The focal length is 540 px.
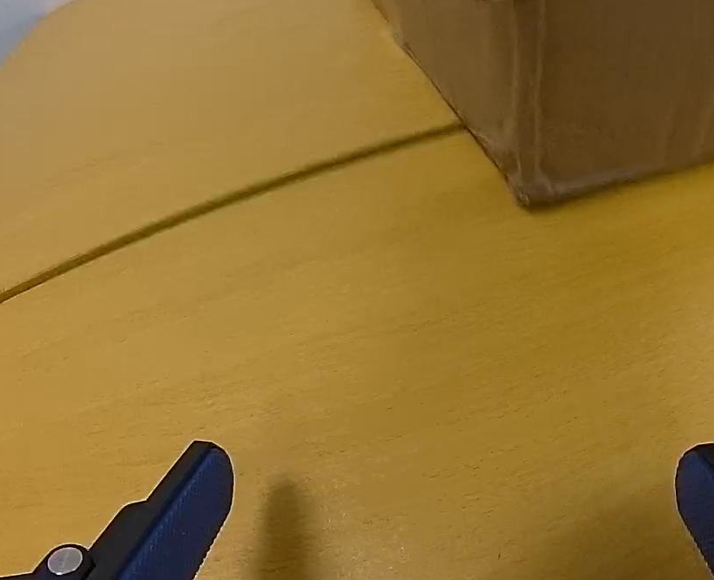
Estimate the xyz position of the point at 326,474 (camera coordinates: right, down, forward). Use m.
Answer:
(-0.009, 0.045, 0.127)

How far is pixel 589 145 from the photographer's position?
156mm

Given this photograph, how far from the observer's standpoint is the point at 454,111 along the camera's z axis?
0.712ft

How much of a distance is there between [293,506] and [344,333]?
0.171 ft

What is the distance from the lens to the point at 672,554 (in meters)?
0.093

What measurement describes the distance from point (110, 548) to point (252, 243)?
129mm

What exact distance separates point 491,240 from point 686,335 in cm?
6.8

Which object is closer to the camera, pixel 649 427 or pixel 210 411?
pixel 649 427

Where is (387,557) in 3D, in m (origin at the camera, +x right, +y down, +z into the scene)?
(0.005, 0.060, 0.110)

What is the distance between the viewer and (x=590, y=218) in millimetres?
163

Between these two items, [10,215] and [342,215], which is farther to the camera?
[10,215]

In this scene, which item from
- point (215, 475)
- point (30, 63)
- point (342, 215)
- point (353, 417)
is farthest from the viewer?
point (30, 63)

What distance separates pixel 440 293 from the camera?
0.155 meters

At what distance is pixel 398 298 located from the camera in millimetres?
158

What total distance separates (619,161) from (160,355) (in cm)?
16.6

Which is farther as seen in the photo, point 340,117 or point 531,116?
point 340,117

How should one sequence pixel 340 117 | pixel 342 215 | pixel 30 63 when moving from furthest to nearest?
pixel 30 63 → pixel 340 117 → pixel 342 215

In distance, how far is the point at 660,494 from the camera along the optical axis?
0.102m

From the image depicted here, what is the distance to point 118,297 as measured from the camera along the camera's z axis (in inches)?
7.53

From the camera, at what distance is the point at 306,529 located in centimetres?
12.0

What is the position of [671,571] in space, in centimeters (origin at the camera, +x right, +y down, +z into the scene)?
(6.6, 6.3, 9.1)

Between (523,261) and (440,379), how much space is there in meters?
0.048

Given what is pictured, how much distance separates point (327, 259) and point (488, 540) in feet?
0.336
